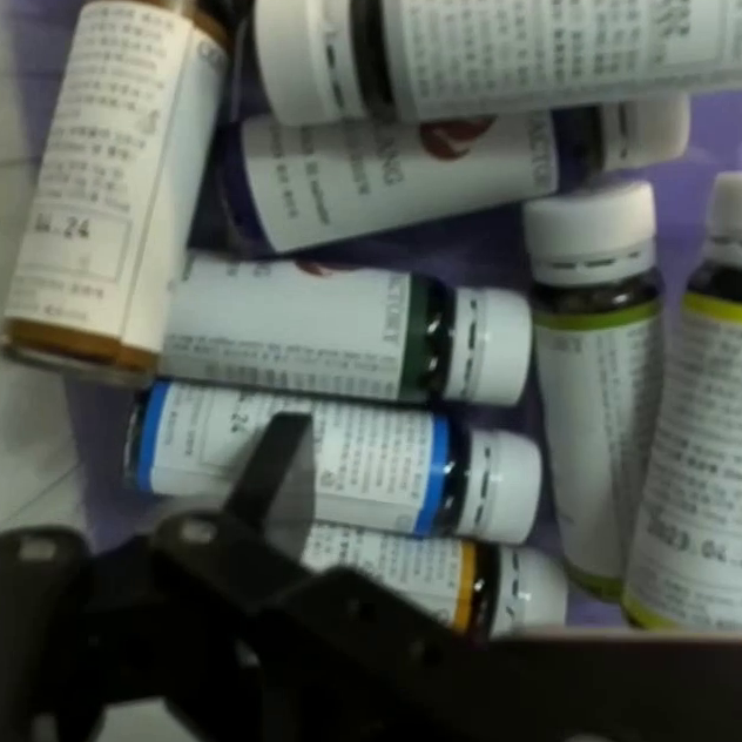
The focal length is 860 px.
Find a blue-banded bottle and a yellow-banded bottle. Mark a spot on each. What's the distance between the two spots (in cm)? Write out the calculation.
Blue-banded bottle: pixel (371, 458), depth ≈ 15.3 cm
Yellow-banded bottle: pixel (729, 424), depth ≈ 13.6 cm
Difference across the image ≈ 5.7 cm
Depth difference = 15.3 − 13.6 = 1.7 cm
Straight-line distance = √(difference across the image² + depth difference²) = √(5.7² + 1.7²) = 5.9 cm
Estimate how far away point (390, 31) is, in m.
0.12
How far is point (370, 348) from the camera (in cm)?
14.8
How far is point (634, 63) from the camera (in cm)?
11.7
